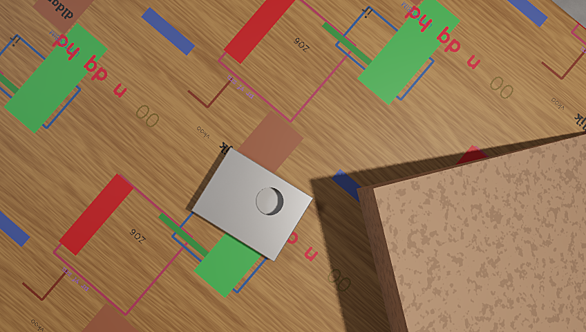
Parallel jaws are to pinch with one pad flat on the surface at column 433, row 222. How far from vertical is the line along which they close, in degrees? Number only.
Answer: 25
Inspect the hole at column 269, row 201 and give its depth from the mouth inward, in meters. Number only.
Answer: 0.011
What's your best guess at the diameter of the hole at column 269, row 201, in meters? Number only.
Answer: 0.018
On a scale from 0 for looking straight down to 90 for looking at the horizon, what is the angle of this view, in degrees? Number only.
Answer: 2
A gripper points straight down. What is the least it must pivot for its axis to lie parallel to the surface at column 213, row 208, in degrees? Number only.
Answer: 90
